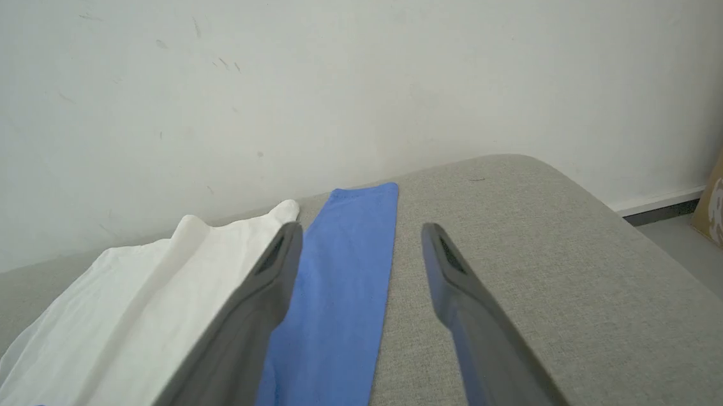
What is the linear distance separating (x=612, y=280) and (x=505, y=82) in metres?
0.40

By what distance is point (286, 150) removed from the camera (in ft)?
1.91

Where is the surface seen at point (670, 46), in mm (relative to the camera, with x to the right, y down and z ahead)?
(539, -274, 506)

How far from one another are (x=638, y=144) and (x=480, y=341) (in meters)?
0.79

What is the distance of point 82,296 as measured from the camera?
0.39m

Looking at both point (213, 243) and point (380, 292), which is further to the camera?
point (213, 243)

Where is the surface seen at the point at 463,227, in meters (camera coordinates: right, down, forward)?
(0.109, 0.027, 0.338)

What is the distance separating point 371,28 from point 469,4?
0.15 metres

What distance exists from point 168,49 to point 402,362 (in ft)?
1.77

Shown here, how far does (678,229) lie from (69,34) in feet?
4.12

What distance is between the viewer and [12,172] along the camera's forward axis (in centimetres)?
57.1

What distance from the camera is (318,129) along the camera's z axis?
1.846 feet

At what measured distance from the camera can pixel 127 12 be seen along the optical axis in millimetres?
435

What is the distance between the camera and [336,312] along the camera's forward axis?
27.6 cm

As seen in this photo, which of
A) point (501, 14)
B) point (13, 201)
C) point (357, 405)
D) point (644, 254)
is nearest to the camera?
point (357, 405)

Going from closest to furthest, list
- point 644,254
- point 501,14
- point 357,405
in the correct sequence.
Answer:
point 357,405 < point 644,254 < point 501,14

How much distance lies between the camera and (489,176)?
0.42 meters

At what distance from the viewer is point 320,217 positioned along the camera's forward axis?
0.41m

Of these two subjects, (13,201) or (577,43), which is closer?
(577,43)

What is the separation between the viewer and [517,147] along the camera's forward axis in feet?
2.00

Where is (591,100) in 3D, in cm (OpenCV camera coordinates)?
(42.5, -18.9, 55.9)

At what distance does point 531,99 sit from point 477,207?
0.32m

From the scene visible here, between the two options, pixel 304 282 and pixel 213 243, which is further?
pixel 213 243
